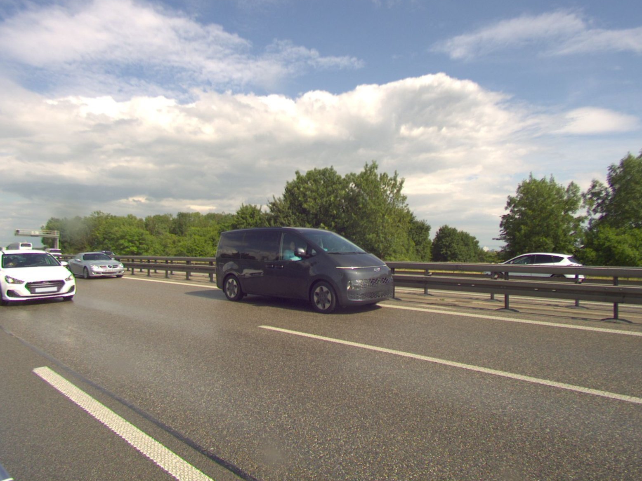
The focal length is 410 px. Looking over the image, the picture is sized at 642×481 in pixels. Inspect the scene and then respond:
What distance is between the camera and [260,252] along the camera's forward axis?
10.3 m

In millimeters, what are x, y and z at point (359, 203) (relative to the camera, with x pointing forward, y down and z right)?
(42834, -3752, 3960)

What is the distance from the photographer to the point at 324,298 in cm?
901

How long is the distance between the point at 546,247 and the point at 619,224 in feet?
22.1

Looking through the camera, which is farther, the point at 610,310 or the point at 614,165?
the point at 614,165

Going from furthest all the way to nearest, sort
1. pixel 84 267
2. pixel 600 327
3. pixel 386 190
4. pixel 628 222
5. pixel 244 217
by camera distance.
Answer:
pixel 244 217 → pixel 386 190 → pixel 628 222 → pixel 84 267 → pixel 600 327

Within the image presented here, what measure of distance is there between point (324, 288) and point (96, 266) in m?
15.5

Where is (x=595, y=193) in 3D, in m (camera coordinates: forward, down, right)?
(33.35, -3.58, 21.27)

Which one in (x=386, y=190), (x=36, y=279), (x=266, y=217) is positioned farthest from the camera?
(x=266, y=217)

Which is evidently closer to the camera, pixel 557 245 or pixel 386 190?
pixel 557 245

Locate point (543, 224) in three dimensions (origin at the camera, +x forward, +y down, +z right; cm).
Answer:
(3129, -116, 1629)

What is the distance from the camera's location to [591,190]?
33490 millimetres

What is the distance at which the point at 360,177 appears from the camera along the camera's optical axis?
4660 centimetres

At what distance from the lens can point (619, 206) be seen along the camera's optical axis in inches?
1273

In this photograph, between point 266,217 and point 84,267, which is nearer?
point 84,267

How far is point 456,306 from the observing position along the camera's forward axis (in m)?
10.3

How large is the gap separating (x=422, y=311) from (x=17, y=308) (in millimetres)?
10238

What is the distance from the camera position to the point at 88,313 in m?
9.20

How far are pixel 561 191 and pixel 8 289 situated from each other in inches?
1395

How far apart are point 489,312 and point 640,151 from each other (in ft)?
106

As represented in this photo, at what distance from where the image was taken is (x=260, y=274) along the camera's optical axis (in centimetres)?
1025

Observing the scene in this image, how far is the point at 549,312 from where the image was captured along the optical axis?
31.1ft

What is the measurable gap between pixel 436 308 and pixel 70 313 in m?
8.33
